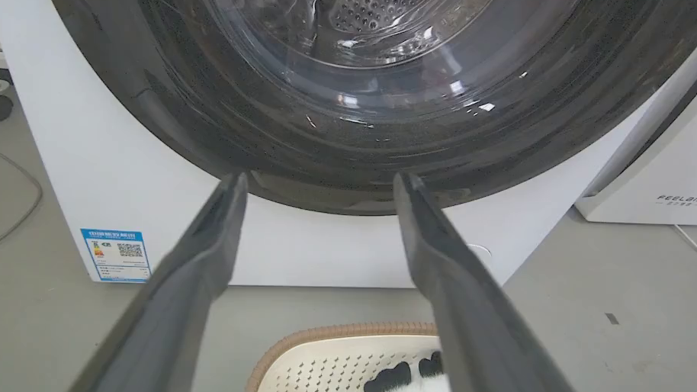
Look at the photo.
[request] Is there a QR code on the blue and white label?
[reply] Yes, there is.
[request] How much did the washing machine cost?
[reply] The photo can't show what the washing machine cost.
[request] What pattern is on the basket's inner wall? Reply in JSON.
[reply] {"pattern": "small dots or holes"}
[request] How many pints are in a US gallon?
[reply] Eight pints
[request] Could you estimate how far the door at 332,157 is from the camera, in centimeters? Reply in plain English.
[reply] The door at 332,157 sits 34.2 centimeters from the camera.
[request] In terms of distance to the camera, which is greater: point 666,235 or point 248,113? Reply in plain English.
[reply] Comparing point 248,113 and point 666,235, the more distant object is point 666,235.
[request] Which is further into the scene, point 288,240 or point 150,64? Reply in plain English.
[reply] From the camera's viewpoint, the farther of point 288,240 and point 150,64 is point 288,240.
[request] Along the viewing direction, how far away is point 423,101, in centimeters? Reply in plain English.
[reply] Point 423,101 sits 36.6 centimeters from the camera.
